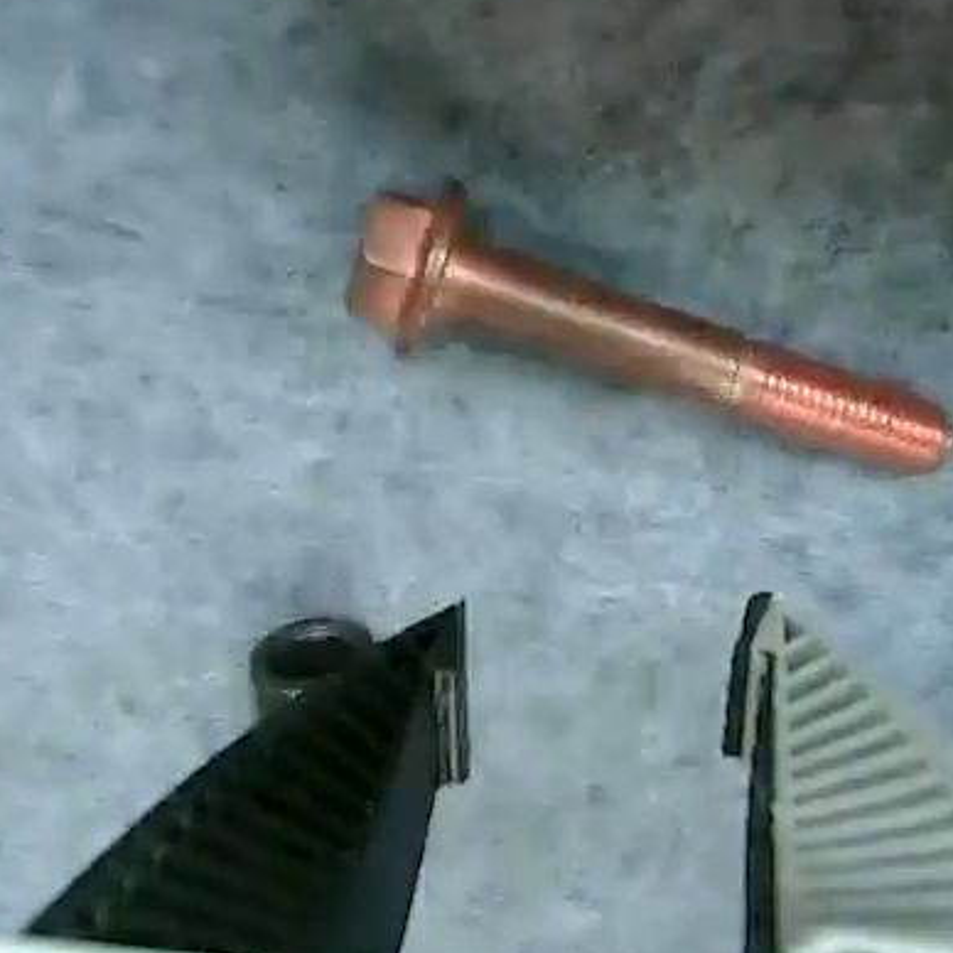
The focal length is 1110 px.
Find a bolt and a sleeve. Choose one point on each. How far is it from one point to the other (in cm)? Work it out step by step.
Bolt: pixel (649, 342), depth ≈ 12.4 cm
Sleeve: pixel (308, 657), depth ≈ 15.0 cm
Offset in the image plane ≈ 5.8 cm
Depth offset = 15.0 - 12.4 = 2.6 cm
Distance = √(offset in the image plane² + depth offset²) = √(5.8² + 2.6²) = 6.4 cm
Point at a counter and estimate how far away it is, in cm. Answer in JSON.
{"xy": [35, 327], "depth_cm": 12.7}
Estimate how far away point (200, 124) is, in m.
0.115
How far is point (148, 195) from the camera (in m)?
0.119
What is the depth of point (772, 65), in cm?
11.0
